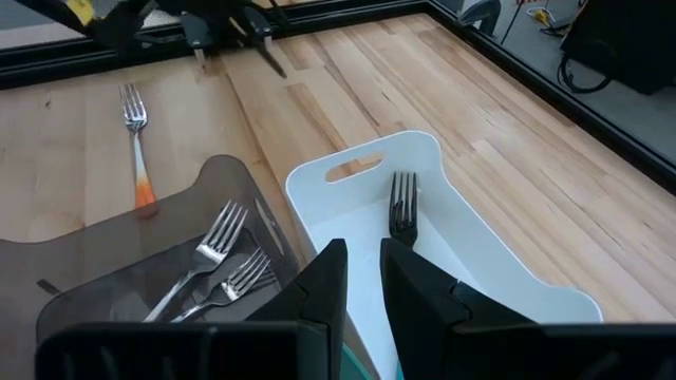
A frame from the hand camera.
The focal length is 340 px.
### Range to point <262, 71> in meters?
0.502 m.

### What is the distance between the camera and point <504, 257> in meters?
0.261 m.

### I'd like to know the distance between point <504, 257> and point <276, 201>. Answer in meters.
0.214 m.

### Can you tell me which is farther away, point <361, 346> or point <63, 193>?
Point <63, 193>.

### Of point <18, 305> and point <300, 97>, which has the smaller depth?
Point <18, 305>.

### Quick one: depth of point <276, 201> in meters?
0.352 m.

### Please estimate how far point <18, 305> lies from point <262, 71>. Answer in meters.
0.383 m.

### Quick check: how far is point <63, 193> from point <300, 97> in meters?
0.289 m.

